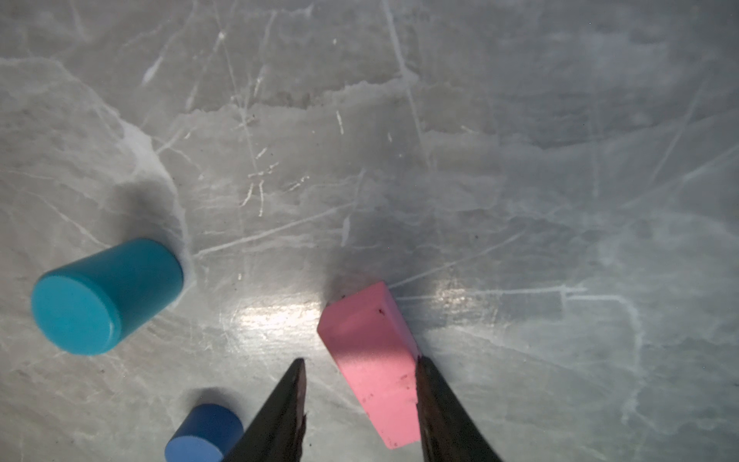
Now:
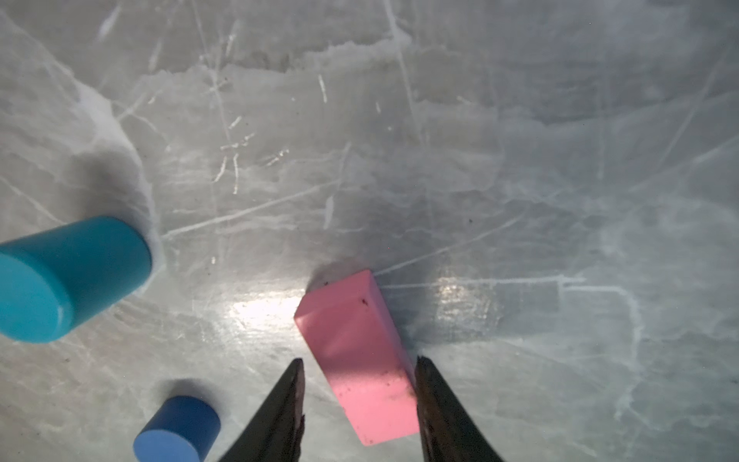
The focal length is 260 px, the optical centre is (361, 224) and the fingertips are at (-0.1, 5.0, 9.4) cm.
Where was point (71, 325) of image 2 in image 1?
[119, 338]
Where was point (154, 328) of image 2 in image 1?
[183, 340]
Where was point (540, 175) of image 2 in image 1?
[540, 194]
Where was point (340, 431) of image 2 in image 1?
[357, 436]
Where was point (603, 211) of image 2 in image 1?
[600, 226]
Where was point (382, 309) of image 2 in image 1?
[398, 318]
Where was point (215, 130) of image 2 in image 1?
[243, 160]
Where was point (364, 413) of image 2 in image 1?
[387, 417]
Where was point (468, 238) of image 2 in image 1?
[475, 253]
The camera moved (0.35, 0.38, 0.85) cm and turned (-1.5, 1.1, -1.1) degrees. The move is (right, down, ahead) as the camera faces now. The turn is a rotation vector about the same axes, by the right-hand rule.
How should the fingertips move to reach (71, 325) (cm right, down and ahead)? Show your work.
Same point in image 1: (119, 338)
Lens distortion: small
Corrected for the turn = (119, 338) rotated by (1.5, -1.1, 1.1) degrees = (110, 327)
Shift in x = 110 - 71 = 39 px
Pixels from centre = 110 - 361 = -251 px
Depth = (focal length · move right - pixels from centre · move ahead) / shift = (260 · 0.35 - (-251) · 0.85) / 39 = (91 - (-213.35)) / 39 = 304.35 / 39 = 7.8 cm
Right of the camera = (x - centre x) · depth / focal length = (71 - 361) · 7.8 / 260 = -8.7 cm
Down from the camera = (y - centre y) · depth / focal length = (325 - 224) · 7.8 / 260 = 3.0 cm
From the fingertips = (right, down, depth) - fingertips = (-8.7, 3.0, 7.8) - (-0.1, 5.0, 9.4) = (-8.6, -2.0, -1.6) cm
Between the fingers? no
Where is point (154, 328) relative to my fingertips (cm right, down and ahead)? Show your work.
Same point in image 1: (183, 340)
Lens distortion: small
Corrected for the turn = (183, 340) rotated by (1.5, -1.1, 1.1) degrees = (175, 330)
Shift in x = 175 - 154 = 21 px
Pixels from centre = 175 - 361 = -186 px
Depth = (focal length · move right - pixels from centre · move ahead) / shift = (260 · 0.35 - (-186) · 0.85) / 21 = (91 - (-158.1)) / 21 = 249.1 / 21 = 11.9 cm
Right of the camera ≈ -9.5 cm
Down from the camera ≈ 4.5 cm
From the fingertips = (right, down, depth) - fingertips = (-9.5, 4.5, 11.9) - (-0.1, 5.0, 9.4) = (-9.4, -0.5, 2.5) cm
Between the fingers? no
